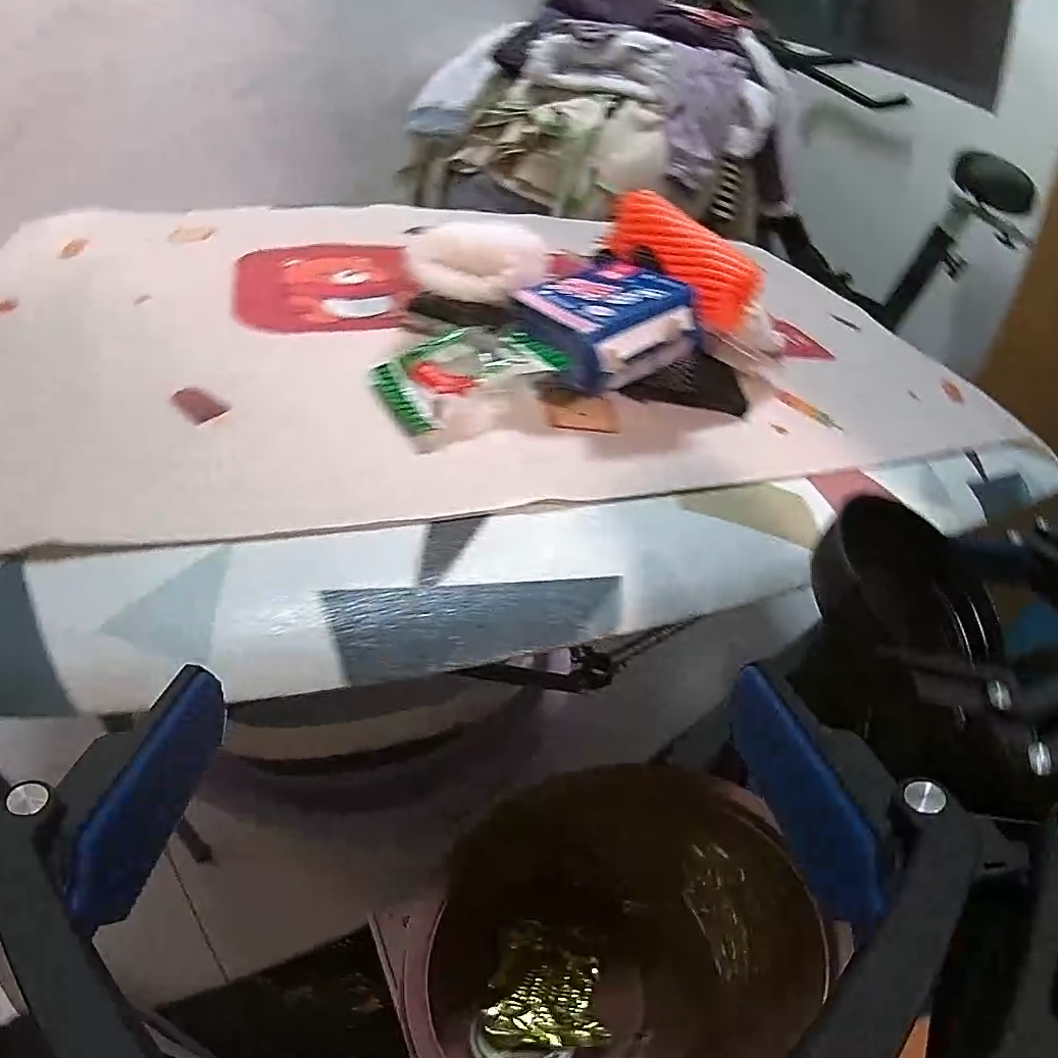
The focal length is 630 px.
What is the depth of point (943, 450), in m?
0.405
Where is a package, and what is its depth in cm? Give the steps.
Location: (451, 386)
Edges: (394, 417), (536, 342)
Size in the image = √((536 - 394)² + (417 - 342)²) = 161 px
True size ≈ 8.6 cm
Distance = focal length · true size / size in the image = 630 · 8.6 / 161 = 33.7 cm
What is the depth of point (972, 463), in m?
0.402
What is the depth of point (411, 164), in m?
1.209
